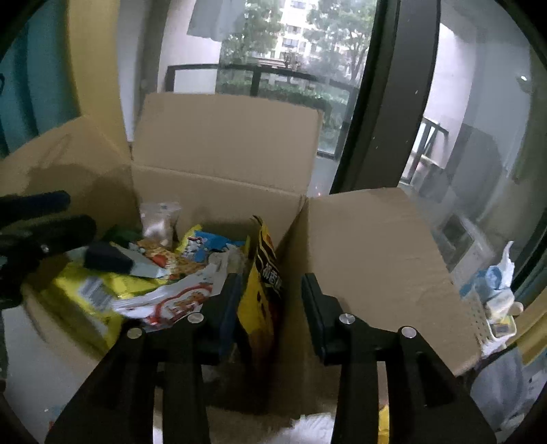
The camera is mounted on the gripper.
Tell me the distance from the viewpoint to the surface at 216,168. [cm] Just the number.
25.5
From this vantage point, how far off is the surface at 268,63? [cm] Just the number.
22.5
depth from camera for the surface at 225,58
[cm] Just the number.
21.9
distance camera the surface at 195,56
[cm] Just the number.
21.4
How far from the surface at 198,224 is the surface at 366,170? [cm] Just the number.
23.6
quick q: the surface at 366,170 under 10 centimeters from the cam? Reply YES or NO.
NO
